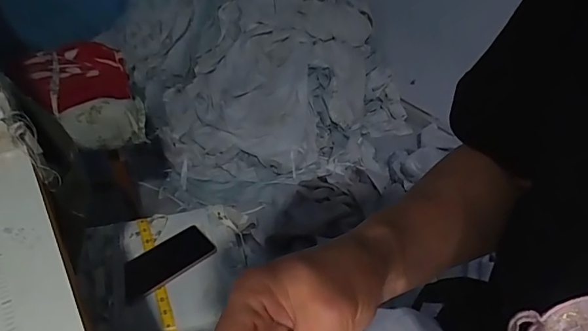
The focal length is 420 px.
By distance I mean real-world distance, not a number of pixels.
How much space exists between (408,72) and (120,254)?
1617mm

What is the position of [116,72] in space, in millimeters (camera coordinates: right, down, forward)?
(-559, -294, 1316)

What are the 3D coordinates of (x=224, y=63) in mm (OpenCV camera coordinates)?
(-289, -425, 1730)

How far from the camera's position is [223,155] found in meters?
1.610

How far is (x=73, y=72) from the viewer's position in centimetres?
119.3

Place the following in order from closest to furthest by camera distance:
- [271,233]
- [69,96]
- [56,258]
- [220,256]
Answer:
[56,258]
[220,256]
[69,96]
[271,233]

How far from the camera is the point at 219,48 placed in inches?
69.89

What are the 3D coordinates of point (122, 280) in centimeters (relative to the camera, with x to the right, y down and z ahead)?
(-27.8, 18.8, 67.7)

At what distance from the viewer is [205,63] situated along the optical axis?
181.8 cm

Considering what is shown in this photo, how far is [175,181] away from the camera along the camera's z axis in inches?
61.64

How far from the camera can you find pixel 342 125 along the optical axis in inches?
69.83

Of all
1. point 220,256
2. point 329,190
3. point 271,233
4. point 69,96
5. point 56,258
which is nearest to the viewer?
point 56,258

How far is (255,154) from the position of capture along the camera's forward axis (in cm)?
163.1

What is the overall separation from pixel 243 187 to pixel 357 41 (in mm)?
877

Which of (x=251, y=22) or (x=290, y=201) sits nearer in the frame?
(x=290, y=201)

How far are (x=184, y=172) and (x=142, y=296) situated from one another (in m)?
0.947

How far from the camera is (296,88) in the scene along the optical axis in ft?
5.878

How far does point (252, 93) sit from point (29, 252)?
1.437 m

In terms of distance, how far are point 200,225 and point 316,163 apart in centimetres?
92.4

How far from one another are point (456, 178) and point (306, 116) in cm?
148.9

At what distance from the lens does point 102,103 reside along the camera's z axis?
100.9 cm

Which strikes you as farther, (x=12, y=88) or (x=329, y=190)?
(x=329, y=190)

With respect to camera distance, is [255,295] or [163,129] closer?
[255,295]
